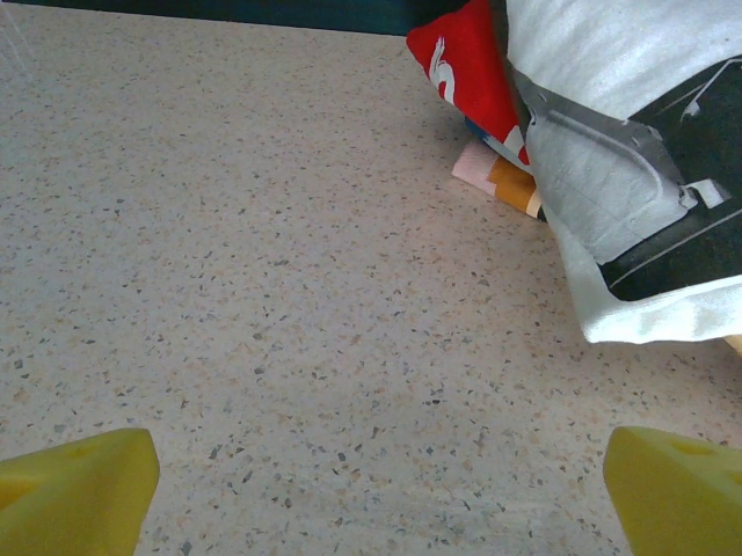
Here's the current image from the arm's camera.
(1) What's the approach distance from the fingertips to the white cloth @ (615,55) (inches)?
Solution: 3.9 in from the fingertips.
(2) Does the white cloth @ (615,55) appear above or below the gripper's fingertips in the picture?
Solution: The white cloth @ (615,55) appears above the gripper's fingertips in the picture.
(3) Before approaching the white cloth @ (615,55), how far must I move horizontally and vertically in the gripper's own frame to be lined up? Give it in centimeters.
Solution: It's 7.8 cm to the right and 7.4 cm up.
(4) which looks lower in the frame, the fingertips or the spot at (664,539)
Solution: The spot at (664,539) is lower in the frame.
